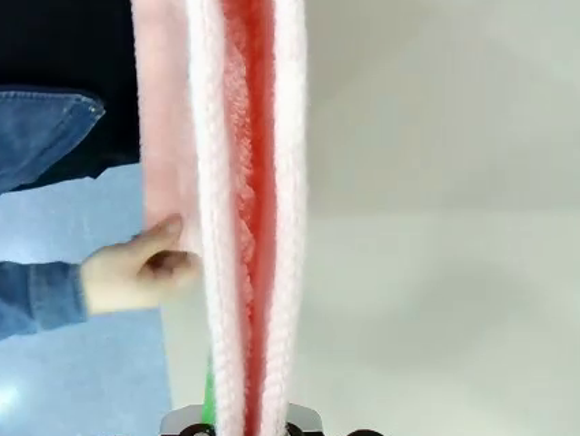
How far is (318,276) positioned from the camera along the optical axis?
21.77 inches

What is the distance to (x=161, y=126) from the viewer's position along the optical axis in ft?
1.736

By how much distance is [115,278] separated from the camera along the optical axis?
1.426 feet

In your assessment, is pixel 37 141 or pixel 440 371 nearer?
pixel 37 141

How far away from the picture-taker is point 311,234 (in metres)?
0.542

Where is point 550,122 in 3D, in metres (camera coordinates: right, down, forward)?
(0.260, -0.096, 0.443)

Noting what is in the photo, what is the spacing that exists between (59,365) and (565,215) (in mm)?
2082

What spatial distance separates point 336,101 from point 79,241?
1.500 metres

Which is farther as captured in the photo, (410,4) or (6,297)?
(410,4)

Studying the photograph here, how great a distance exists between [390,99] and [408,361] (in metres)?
0.293

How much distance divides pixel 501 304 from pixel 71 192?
1.570 metres

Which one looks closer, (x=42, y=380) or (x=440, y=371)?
(x=440, y=371)

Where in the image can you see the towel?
(246, 181)

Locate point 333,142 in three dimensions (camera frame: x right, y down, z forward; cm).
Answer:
(4.6, -7.8, 50.9)

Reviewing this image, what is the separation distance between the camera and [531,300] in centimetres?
49.2

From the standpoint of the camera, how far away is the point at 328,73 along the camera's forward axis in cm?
49.2

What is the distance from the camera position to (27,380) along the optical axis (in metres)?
2.054

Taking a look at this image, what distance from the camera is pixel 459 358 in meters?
0.532
